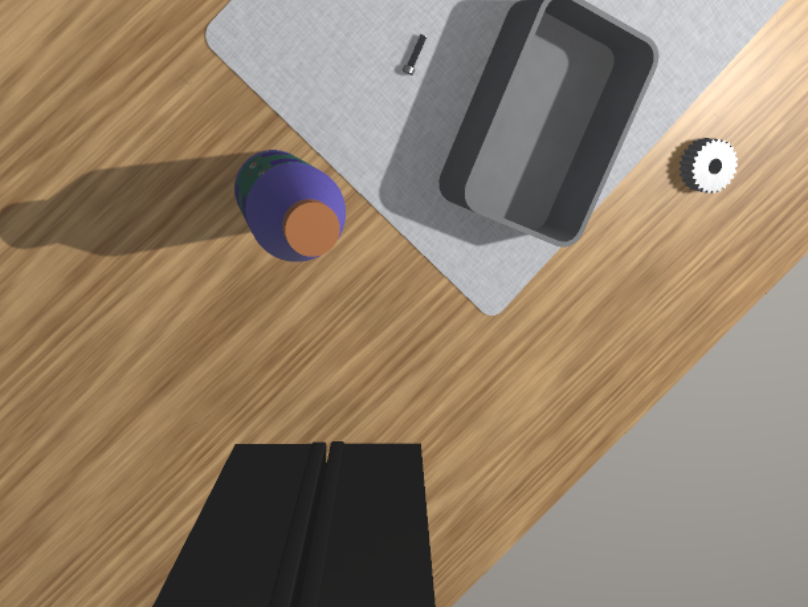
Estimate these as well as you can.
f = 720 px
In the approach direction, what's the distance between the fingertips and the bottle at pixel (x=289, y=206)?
Approx. 30 centimetres.
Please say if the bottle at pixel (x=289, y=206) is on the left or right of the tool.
Left.
